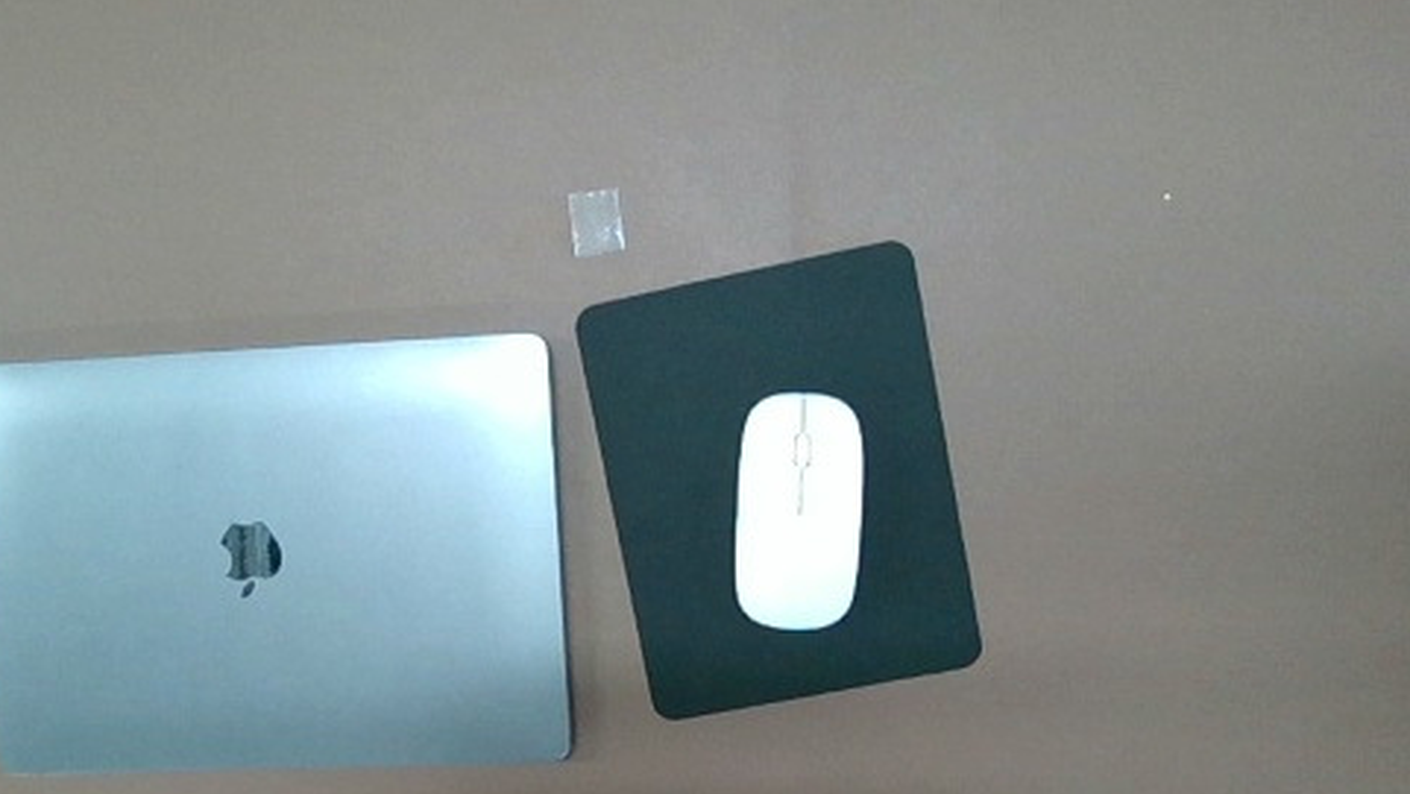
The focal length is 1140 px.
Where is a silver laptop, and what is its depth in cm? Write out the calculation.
Location: (256, 555)
Endpoints: (250, 352), (274, 765)
Apparent span = √((274 − 250)² + (765 − 352)²) = 414 px
Physical span ≈ 20.8 cm
Distance from the camera = focal length × physical span / apparent span = 1140 × 20.8 / 414 = 57.3 cm
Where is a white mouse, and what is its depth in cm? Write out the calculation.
Location: (804, 452)
Endpoints: (800, 394), (800, 628)
Apparent span = 628 − 394 = 234 px
Physical span ≈ 11.3 cm
Distance from the camera = focal length × physical span / apparent span = 1140 × 11.3 / 234 = 55.1 cm
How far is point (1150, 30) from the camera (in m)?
0.512
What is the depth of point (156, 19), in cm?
54.6
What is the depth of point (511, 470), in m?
0.550
